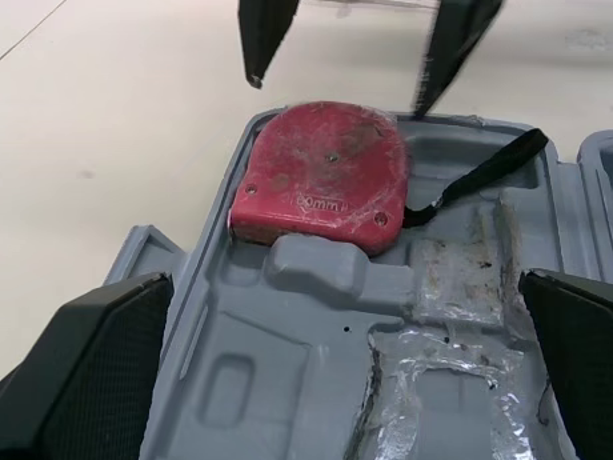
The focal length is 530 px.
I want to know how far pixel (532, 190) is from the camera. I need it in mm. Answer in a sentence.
The distance between the camera and pixel (532, 190) comes out to 188 mm.

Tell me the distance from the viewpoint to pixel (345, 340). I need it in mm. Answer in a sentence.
The camera sees pixel (345, 340) at a depth of 163 mm.

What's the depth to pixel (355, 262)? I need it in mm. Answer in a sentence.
Pixel (355, 262) is at a depth of 175 mm.

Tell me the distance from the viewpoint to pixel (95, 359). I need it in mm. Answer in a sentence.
The z-distance from the camera to pixel (95, 359) is 66 mm.

